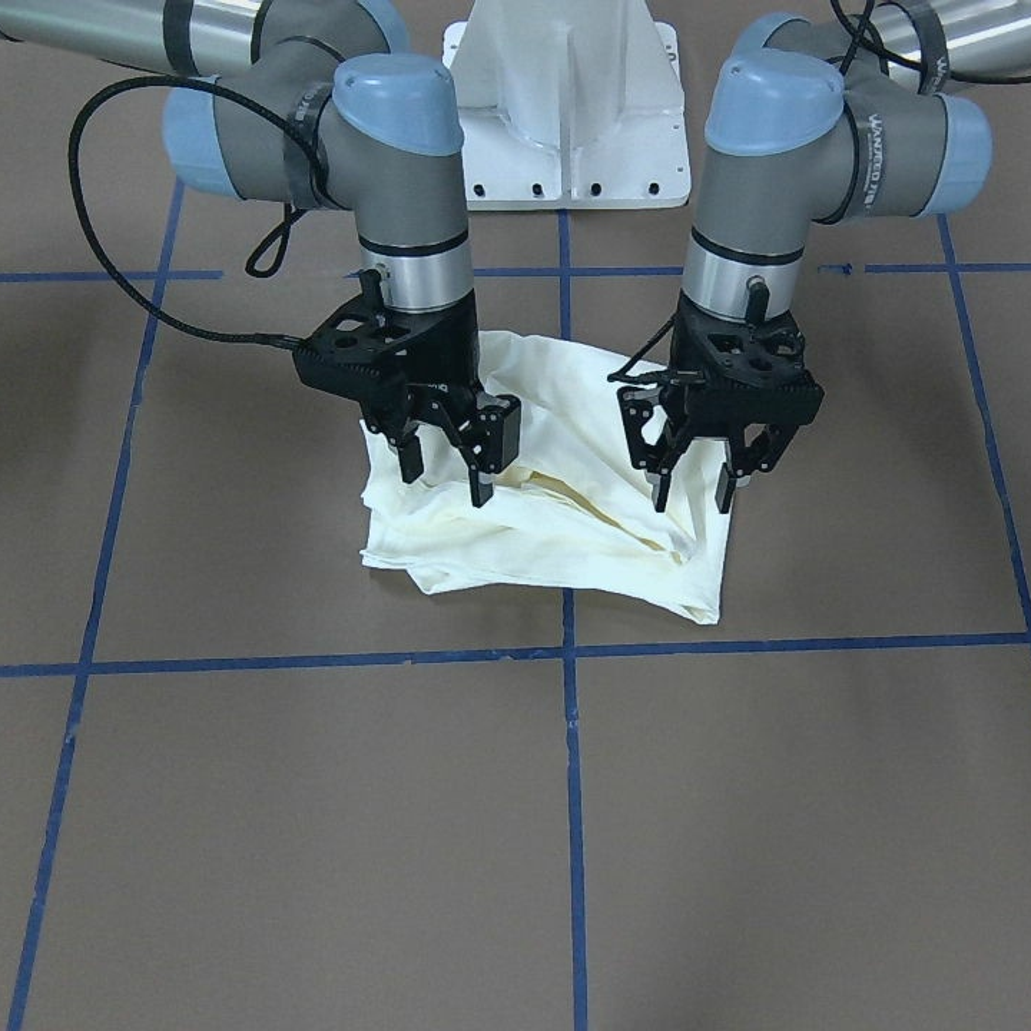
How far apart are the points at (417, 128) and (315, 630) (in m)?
0.425
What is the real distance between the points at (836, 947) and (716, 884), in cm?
10.1
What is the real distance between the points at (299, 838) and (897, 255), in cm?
78.6
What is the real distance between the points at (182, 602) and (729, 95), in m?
0.605
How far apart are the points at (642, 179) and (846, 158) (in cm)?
47.9
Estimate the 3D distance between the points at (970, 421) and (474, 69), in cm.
61.4
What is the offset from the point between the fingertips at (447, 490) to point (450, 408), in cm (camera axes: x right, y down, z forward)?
1.6, -5.9, -7.4
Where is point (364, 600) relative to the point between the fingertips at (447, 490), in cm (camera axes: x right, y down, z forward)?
-7.5, 9.3, 2.3
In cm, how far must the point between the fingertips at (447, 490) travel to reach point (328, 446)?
15.3
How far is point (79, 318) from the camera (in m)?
0.956
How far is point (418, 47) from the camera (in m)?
1.121
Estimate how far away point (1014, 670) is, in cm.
84.6
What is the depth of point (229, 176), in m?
0.643
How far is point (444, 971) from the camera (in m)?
0.727
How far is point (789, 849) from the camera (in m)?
0.777
